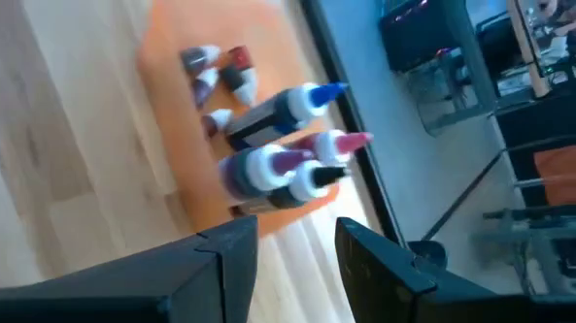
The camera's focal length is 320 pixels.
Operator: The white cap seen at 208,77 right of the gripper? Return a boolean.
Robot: False
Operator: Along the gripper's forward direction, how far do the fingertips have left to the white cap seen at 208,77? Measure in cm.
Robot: 18.7 cm
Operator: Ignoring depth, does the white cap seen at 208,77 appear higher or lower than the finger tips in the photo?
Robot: Higher
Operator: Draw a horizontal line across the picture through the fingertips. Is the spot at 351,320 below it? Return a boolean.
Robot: True
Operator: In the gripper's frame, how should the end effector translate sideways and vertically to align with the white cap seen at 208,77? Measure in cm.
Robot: 6.5 cm left; 4.1 cm up
